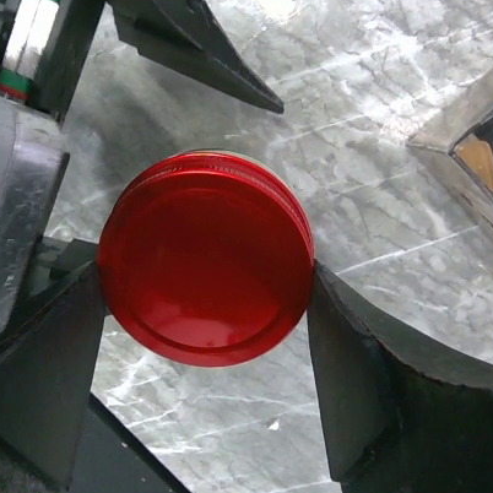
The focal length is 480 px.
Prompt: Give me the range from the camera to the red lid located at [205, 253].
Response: Around 13.6 centimetres

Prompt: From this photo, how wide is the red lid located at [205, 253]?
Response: Around 6.1 centimetres

